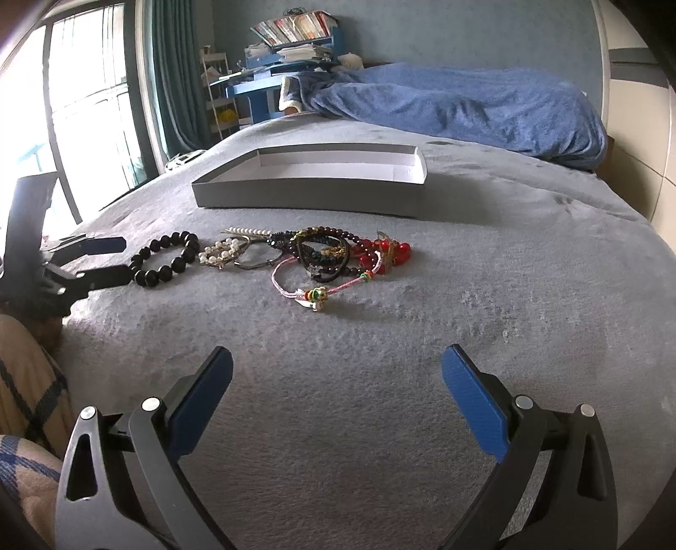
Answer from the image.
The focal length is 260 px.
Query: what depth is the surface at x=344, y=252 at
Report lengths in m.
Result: roughly 0.200 meters
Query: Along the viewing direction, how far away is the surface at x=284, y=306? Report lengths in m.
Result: roughly 0.168 meters
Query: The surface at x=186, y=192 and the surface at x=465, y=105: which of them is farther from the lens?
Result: the surface at x=465, y=105
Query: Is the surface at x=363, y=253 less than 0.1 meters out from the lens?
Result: nope
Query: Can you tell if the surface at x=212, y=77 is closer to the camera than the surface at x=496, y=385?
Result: nope
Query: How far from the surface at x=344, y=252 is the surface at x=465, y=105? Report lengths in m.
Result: roughly 0.945 meters
